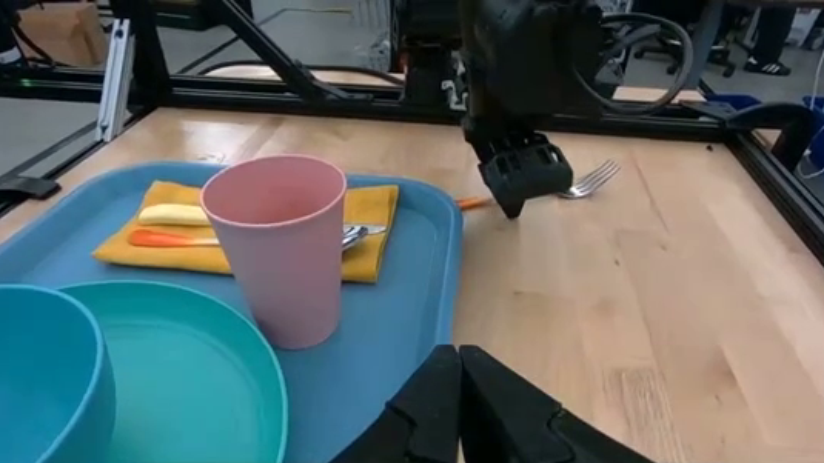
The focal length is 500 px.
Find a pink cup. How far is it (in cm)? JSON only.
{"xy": [271, 197], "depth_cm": 30.9}
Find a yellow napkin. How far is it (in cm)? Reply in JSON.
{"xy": [370, 202], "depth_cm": 44.7}
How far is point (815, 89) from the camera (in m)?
2.94
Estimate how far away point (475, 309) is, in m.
0.37
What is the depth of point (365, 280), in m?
0.39
